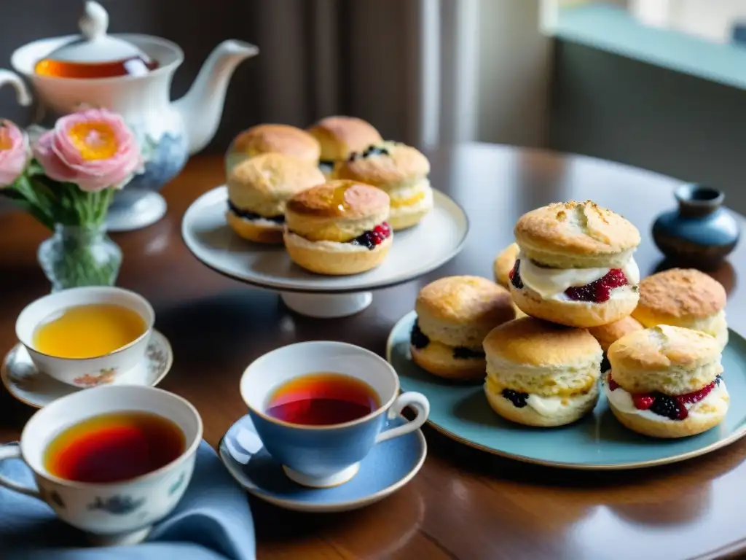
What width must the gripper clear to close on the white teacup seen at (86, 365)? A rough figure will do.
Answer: 10 centimetres
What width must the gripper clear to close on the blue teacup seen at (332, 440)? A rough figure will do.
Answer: 9 centimetres
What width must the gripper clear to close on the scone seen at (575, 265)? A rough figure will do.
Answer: 8 centimetres
